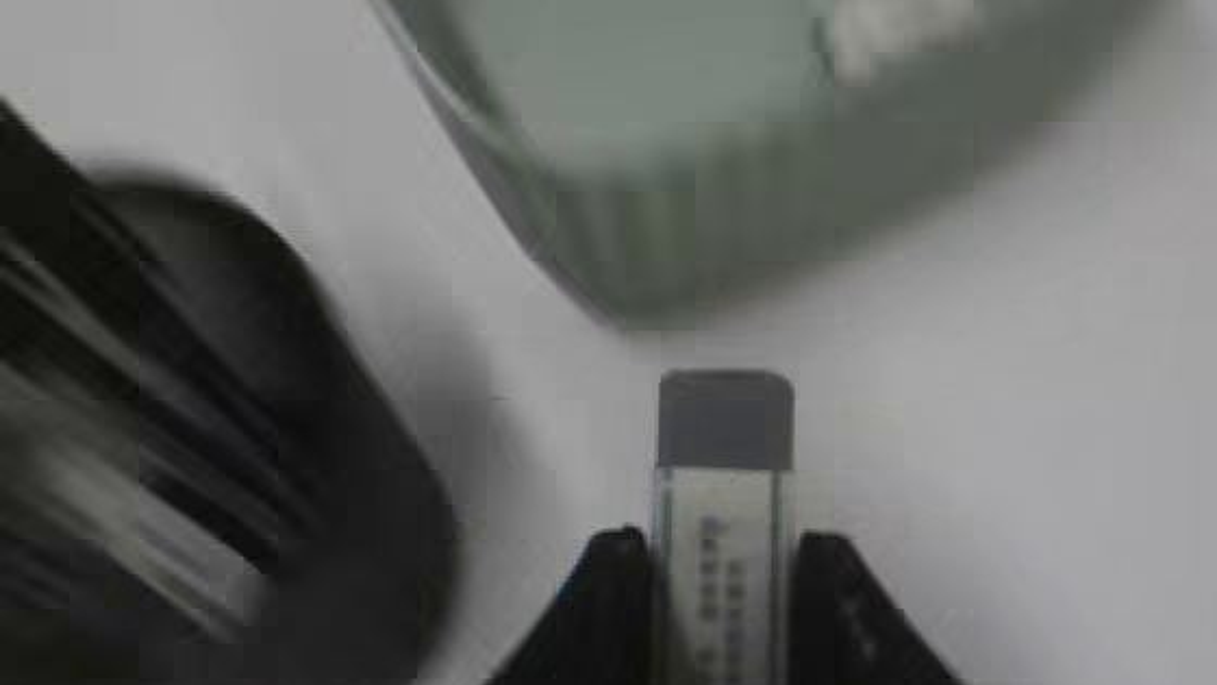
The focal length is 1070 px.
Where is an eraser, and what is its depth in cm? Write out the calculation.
Location: (722, 499)
Edge pixels: (656, 627), (788, 631)
Apparent span = √((788 - 656)² + (631 - 627)²) = 132 px
Actual span ≈ 1.3 cm
Distance from the camera = focal length · actual span / apparent span = 1070 · 1.3 / 132 = 10.5 cm
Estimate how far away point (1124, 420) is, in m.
0.28
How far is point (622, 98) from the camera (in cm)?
30.6
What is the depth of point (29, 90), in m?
0.30
